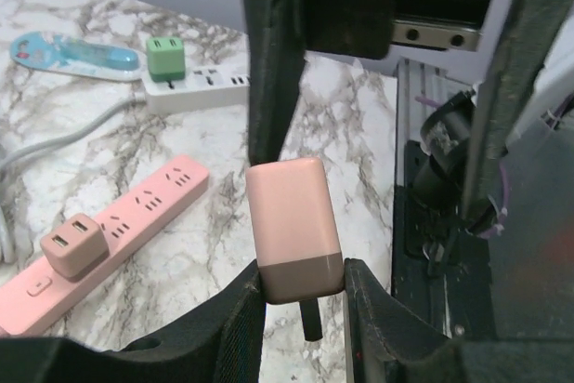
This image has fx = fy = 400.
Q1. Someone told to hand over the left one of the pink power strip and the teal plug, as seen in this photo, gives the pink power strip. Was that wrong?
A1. no

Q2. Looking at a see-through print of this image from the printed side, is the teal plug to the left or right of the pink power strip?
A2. right

